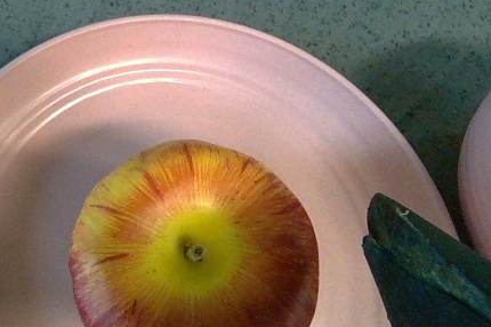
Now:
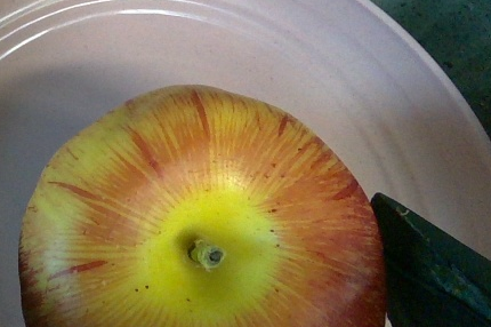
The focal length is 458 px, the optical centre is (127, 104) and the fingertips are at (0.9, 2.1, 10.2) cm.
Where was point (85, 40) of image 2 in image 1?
[112, 104]
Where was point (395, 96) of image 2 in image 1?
[357, 141]
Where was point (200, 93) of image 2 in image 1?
[189, 145]
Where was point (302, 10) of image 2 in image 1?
[280, 77]
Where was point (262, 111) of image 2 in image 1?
[230, 156]
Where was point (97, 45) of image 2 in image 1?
[121, 108]
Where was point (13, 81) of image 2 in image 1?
[58, 137]
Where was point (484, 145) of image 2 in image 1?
[424, 178]
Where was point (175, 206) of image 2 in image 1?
[172, 219]
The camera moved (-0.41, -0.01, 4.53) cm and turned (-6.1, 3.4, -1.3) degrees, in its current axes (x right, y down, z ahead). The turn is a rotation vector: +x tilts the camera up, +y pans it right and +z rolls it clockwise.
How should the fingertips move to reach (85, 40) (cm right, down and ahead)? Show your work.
Same point in image 1: (112, 104)
Lens distortion: small
Without the rotation = (112, 104) rotated by (6.1, -3.4, 1.3) degrees = (85, 54)
Shift in y = 54 - 40 = 14 px
Pixels from centre = 54 - 104 = -50 px
Depth = (focal length * move down - pixels from centre * move ahead) / shift = (458 * (-0.01) - (-50) * 4.53) / 14 = (-4.58 - (-226.5)) / 14 = 221.92 / 14 = 15.9 cm
Right of the camera = (x - centre x) * depth / focal length = (85 - 127) * 15.9 / 458 = -1.5 cm
Down from the camera = (y - centre y) * depth / focal length = (40 - 104) * 15.9 / 458 = -2.2 cm
Offset = (right, down, depth) - fingertips = (-1.5, -2.2, 15.9) - (0.9, 2.1, 10.2) = (-2.4, -4.3, 5.7) cm
Between the fingers? no
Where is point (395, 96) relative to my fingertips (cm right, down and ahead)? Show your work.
Same point in image 1: (357, 141)
Lens distortion: small
Without the rotation = (357, 141) rotated by (6.1, -3.4, 1.3) degrees = (323, 97)
Shift in x = 323 - 395 = -72 px
Pixels from centre = 323 - 127 = 196 px
Depth = (focal length * move right - pixels from centre * move ahead) / shift = (458 * (-0.41) - 196 * 4.53) / (-72) = (-187.78 - 887.88) / (-72) = -1075.66 / (-72) = 14.9 cm
Right of the camera = (x - centre x) * depth / focal length = (395 - 127) * 14.9 / 458 = 8.7 cm
Down from the camera = (y - centre y) * depth / focal length = (96 - 104) * 14.9 / 458 = -0.3 cm
Offset = (right, down, depth) - fingertips = (8.7, -0.3, 14.9) - (0.9, 2.1, 10.2) = (7.8, -2.4, 4.7) cm
Between the fingers? no
